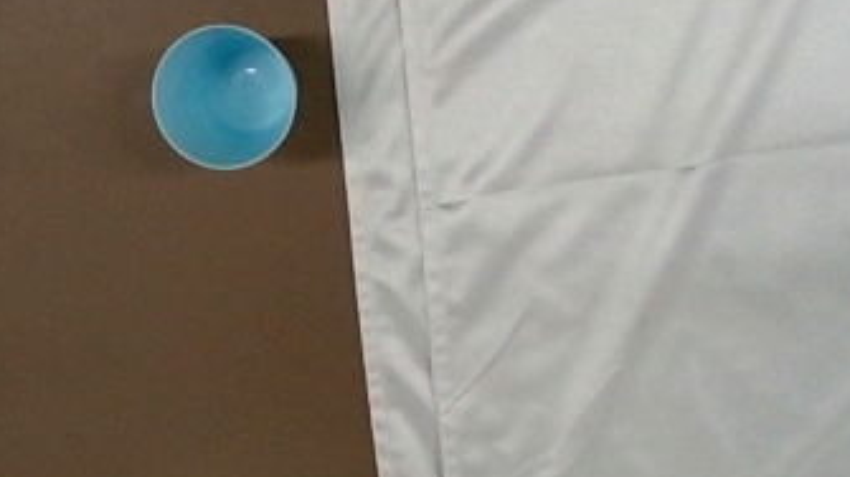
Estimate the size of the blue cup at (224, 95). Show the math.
Actual size ≈ 8.0 cm
Edge pixels: (224, 26), (224, 168)
Size in pixels = 168 − 26 = 142 px
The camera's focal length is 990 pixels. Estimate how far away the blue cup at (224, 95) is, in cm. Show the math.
Depth = focal length × actual size ÷ size in pixels = 990 × 8.0 ÷ 142 = 55.8 cm
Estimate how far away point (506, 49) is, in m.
0.589
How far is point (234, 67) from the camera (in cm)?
59.7
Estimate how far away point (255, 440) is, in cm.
64.2
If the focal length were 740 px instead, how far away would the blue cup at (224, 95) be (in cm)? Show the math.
Depth = focal length × actual size ÷ size in pixels = 740 × 8.0 ÷ 142 = 41.7 cm
